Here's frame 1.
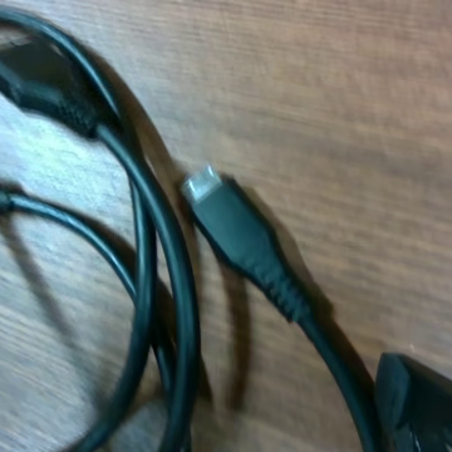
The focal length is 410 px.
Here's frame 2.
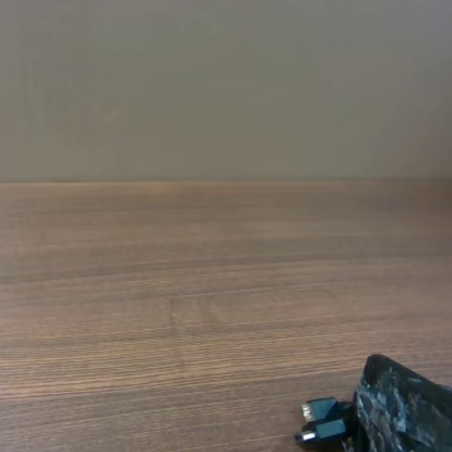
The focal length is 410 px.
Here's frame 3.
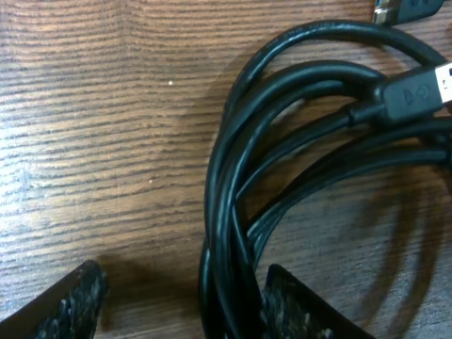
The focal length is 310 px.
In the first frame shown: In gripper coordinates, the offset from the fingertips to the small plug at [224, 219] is 0.9 centimetres to the right, 2.9 centimetres up and 2.3 centimetres forward.
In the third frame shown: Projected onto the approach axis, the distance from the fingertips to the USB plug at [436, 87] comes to 2.7 centimetres.
